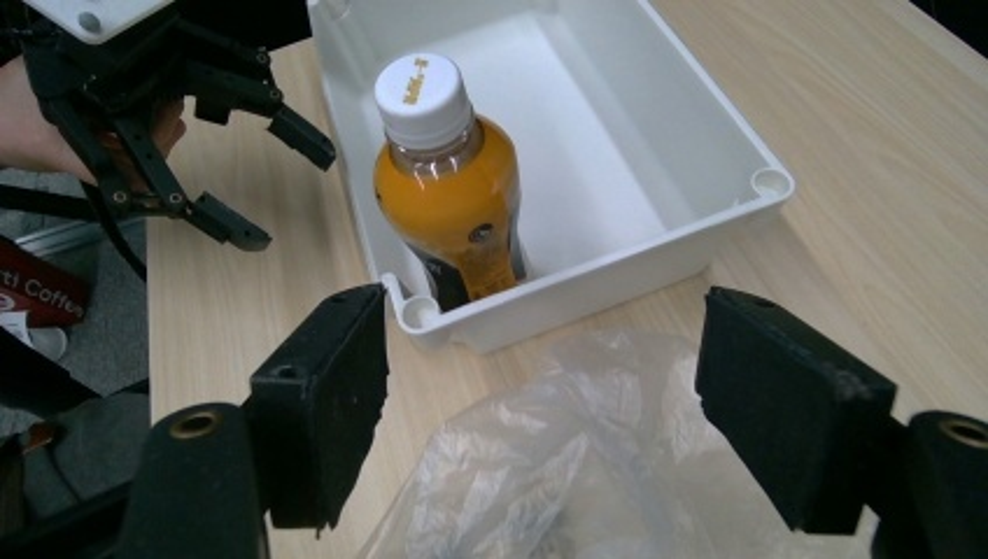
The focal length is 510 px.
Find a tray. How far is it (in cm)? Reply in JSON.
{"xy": [700, 150], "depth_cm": 29.2}
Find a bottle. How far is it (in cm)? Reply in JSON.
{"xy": [450, 199], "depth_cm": 18.6}
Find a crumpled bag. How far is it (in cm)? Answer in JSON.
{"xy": [560, 478], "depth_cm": 20.3}
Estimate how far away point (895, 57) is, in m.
0.366
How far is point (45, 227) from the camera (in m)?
1.186
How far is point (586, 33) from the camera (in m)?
0.386
